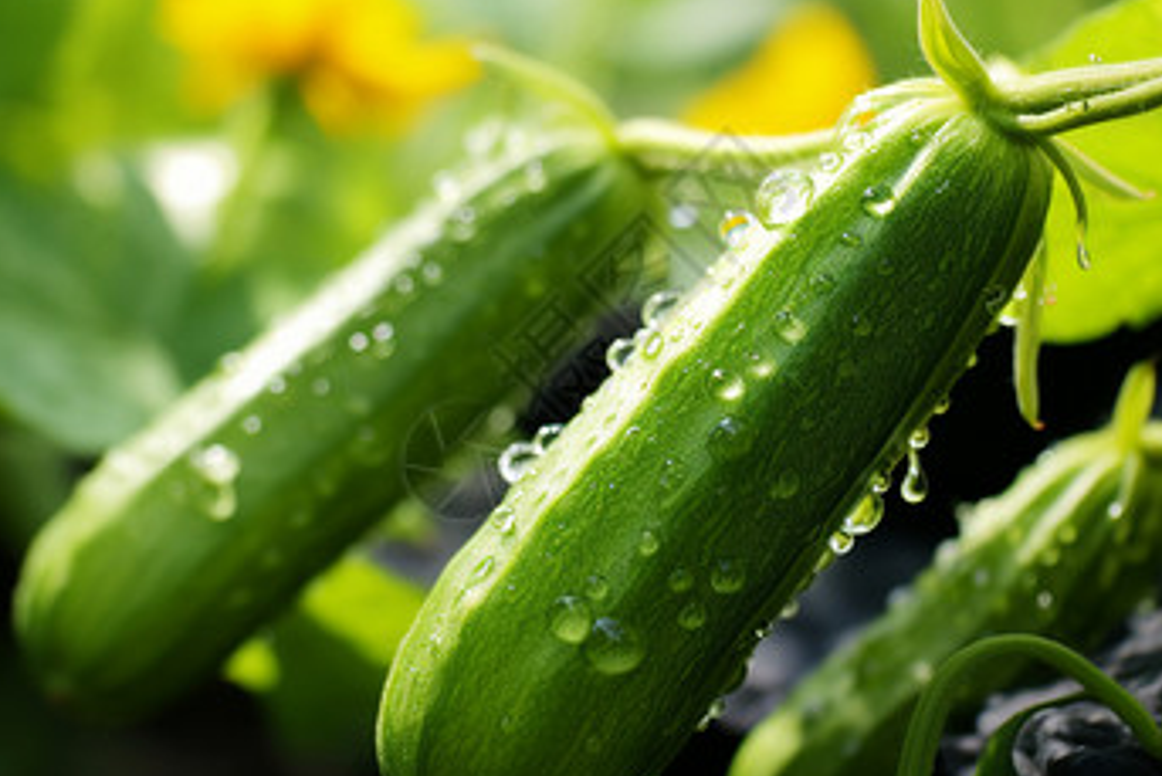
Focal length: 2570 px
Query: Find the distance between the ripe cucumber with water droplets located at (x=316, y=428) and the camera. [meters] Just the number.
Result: 0.365
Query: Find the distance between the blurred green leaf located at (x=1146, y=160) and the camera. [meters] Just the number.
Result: 0.361
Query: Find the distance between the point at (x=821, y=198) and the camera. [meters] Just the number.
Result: 0.314
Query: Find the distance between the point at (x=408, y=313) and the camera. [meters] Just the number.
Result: 0.369
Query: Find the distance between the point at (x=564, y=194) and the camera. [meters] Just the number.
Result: 0.368
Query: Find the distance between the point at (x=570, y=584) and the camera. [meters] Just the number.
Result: 0.302
